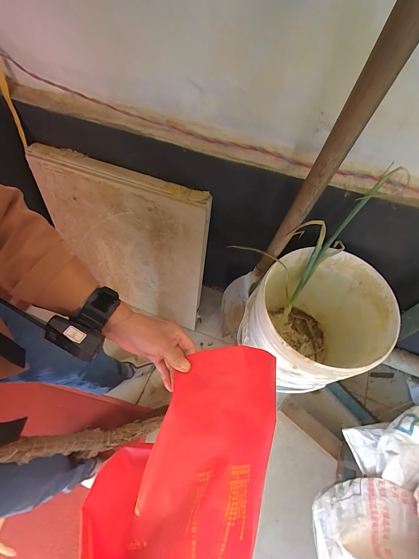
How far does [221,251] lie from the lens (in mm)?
1035

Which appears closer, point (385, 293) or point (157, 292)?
point (385, 293)

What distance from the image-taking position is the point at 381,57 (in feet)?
0.797

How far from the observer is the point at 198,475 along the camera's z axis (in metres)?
0.300

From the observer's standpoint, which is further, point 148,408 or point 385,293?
point 148,408

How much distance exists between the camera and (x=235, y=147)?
607 millimetres

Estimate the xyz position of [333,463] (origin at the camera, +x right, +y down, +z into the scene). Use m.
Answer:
(0.426, 0.629, 0.906)

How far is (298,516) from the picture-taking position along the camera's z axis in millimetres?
875

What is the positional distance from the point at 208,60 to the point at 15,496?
0.903 meters

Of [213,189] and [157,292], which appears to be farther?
[157,292]

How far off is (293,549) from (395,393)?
67.0 centimetres

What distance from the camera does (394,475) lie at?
559mm

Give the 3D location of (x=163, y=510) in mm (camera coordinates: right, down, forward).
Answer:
(-53, 267, 306)

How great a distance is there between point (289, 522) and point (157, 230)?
3.428 ft

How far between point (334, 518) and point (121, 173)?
1000 millimetres

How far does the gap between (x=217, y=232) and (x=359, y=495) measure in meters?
0.739

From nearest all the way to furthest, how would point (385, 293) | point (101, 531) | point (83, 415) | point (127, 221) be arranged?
1. point (101, 531)
2. point (385, 293)
3. point (127, 221)
4. point (83, 415)

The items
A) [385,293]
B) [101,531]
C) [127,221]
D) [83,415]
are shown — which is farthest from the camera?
[83,415]

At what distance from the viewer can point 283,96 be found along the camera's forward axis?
0.546 meters

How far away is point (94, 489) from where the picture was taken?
36.8cm

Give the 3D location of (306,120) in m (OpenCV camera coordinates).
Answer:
(0.202, -0.332, 0.545)

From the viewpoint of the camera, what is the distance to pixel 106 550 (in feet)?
1.048

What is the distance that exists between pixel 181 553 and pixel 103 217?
2.764 ft
